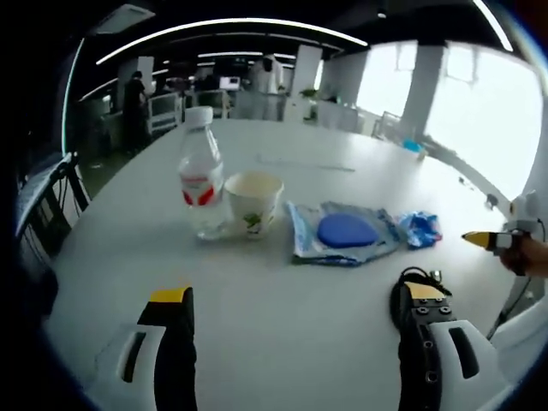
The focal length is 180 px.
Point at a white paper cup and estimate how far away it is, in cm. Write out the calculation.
Pixel: (242, 187)
Opposite edges: (239, 230), (258, 171)
Span in the image = √((258 − 239)² + (230 − 171)²) = 62 px
Actual span ≈ 8.8 cm
Distance = focal length × actual span ÷ span in the image = 180 × 8.8 ÷ 62 = 25.5 cm
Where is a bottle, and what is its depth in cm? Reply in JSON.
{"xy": [200, 166], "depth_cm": 17.5}
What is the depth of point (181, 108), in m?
2.536
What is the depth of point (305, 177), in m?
0.434
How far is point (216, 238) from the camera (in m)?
0.247
